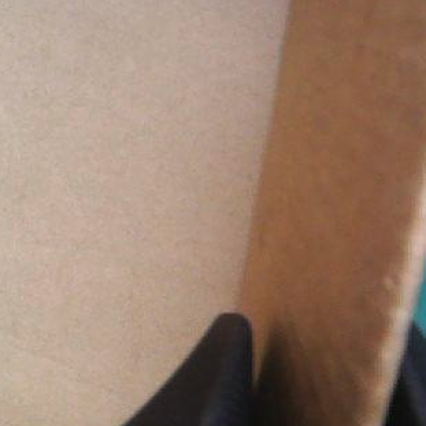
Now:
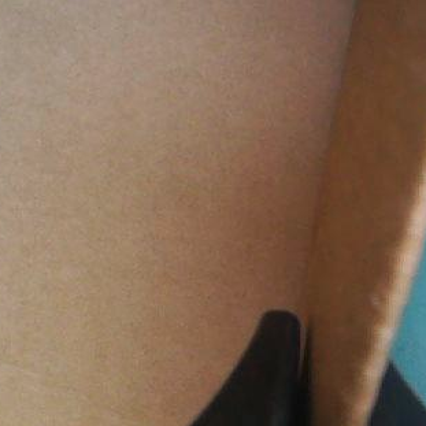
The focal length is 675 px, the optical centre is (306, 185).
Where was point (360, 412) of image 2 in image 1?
on the gripper
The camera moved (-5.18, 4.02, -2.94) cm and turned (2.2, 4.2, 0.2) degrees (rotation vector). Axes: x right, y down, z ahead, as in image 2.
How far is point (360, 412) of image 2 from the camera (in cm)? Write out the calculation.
Same point in image 1: it moves with the camera, so can't triangulate
Estimated depth ≈ 8.3 cm
